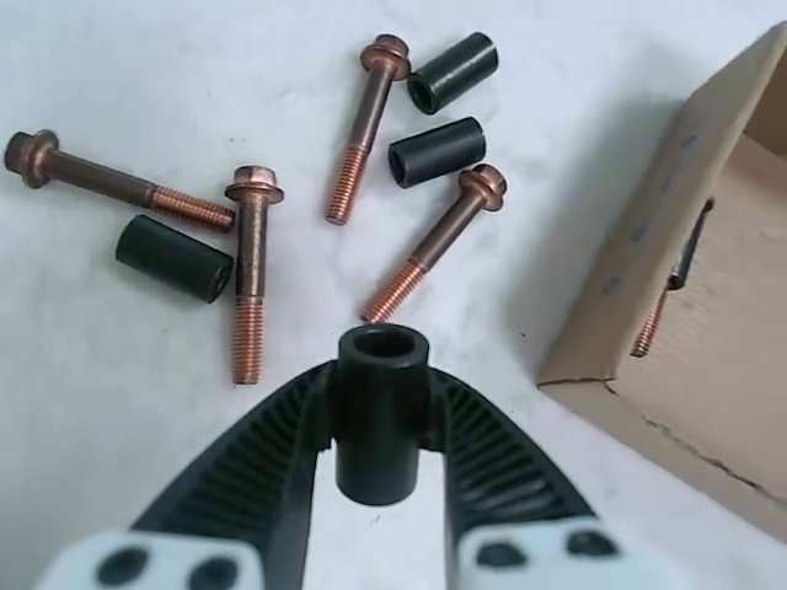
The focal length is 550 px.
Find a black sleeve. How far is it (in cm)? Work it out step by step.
Pixel: (383, 444)
Opposite edges: (376, 325), (384, 505)
Span in pixels = √((384 − 376)² + (505 − 325)²) = 180 px
Actual span ≈ 4.2 cm
Distance from the camera = focal length × actual span / span in pixels = 550 × 4.2 / 180 = 12.8 cm
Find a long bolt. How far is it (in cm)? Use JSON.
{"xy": [117, 183], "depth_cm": 19.2}
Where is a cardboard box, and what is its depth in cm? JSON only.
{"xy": [615, 283], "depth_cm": 19.7}
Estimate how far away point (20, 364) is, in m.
0.184
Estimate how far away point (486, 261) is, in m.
0.218
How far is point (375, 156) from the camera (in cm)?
22.0
